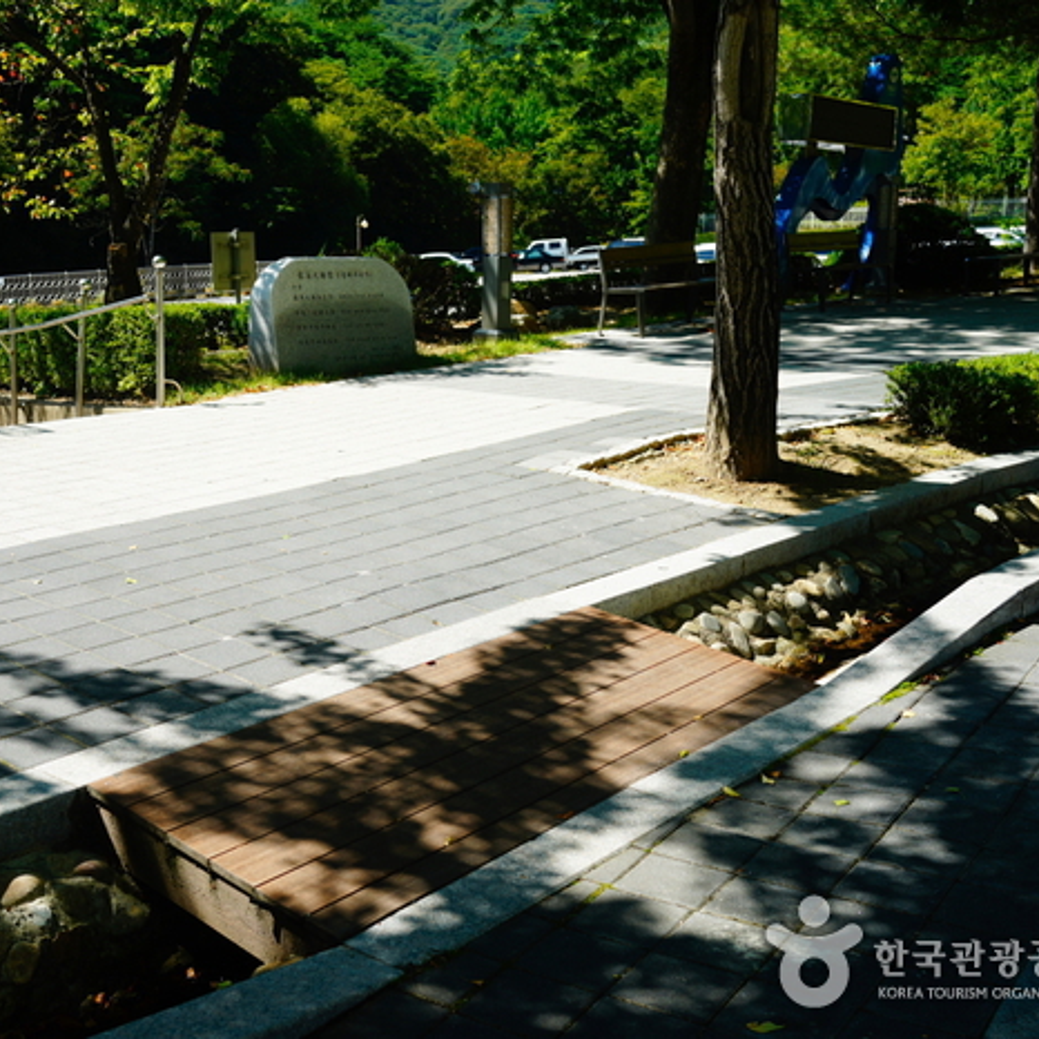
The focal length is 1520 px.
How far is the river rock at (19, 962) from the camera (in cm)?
316.0
